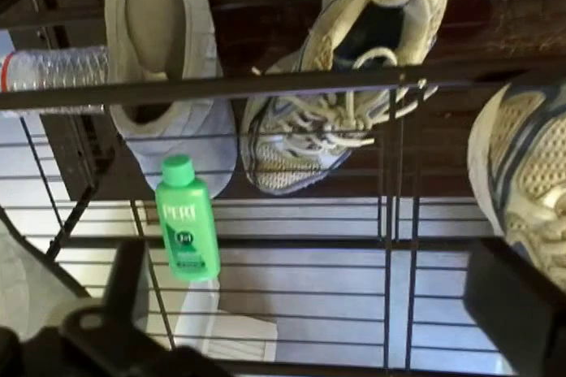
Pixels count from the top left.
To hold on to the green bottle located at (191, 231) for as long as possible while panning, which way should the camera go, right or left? Left
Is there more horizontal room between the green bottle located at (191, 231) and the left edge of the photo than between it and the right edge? No
